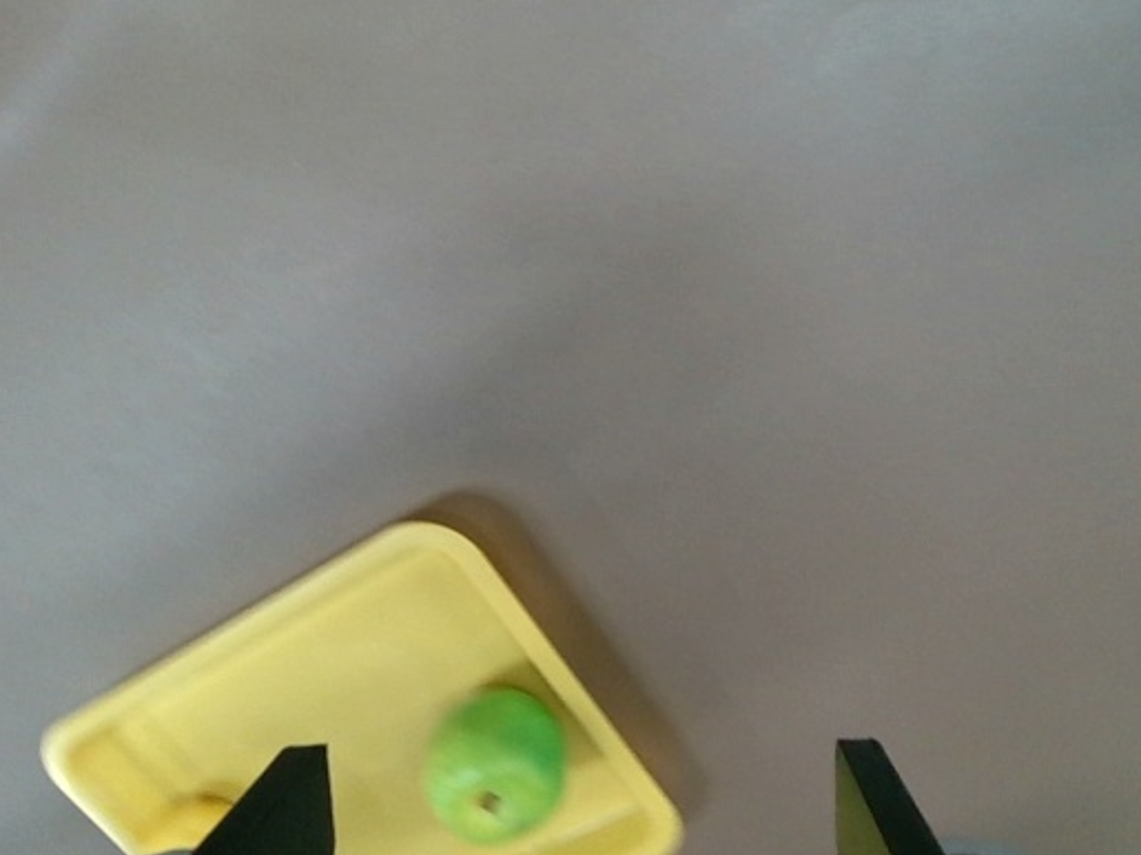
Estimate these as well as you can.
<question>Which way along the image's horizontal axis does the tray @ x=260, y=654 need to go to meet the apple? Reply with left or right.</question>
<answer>right</answer>
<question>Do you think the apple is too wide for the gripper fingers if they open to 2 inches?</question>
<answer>Yep.</answer>
